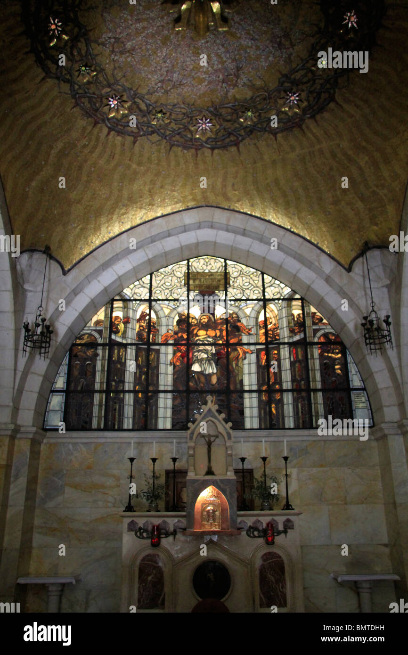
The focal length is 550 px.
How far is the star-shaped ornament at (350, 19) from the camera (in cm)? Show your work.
Endpoints: (351, 10), (351, 29)
Real size ≈ 28.8 cm
Apparent size = 29 - 10 = 19 px
Distance = focal length · real size / apparent size = 550 · 28.8 / 19 = 833.7 cm
